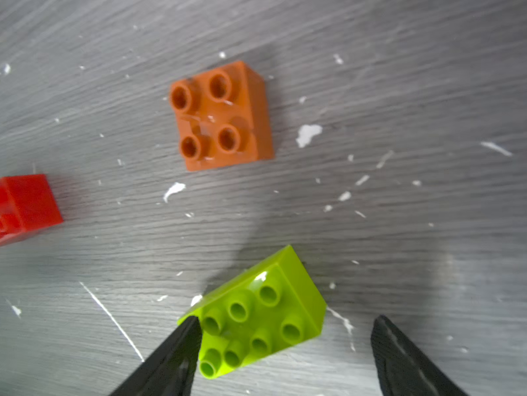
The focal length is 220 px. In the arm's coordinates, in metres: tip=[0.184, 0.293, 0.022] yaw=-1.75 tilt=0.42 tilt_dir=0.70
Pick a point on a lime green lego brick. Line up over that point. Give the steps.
Lime green lego brick: at (263, 312)
Going straight down, the gripper lands at: (291, 326)
Gap right in the picture ≈ -0.010 m
Gap up in the picture ≈ 0.009 m
Picture right, in the arm's axes = (cos(yaw), sin(yaw)) = (cos(-1.75), sin(-1.75)) = (-0.178, -0.984)
Picture up, in the arm's axes = (-sin(yaw), cos(yaw)) = (0.984, -0.178)
Move = gap right × picture right + gap up × picture up = -0.010 × (-0.178, -0.984) + 0.009 × (0.984, -0.178) = (0.011, 0.008) m
Goal = tip + move = (0.184, 0.293) + (0.011, 0.008) = (0.195, 0.301) m
Distance to move = √(0.011² + 0.008²) = 0.014 m
Lined up before the move (within 0.02 m)? 0.014 < 0.02, so yes
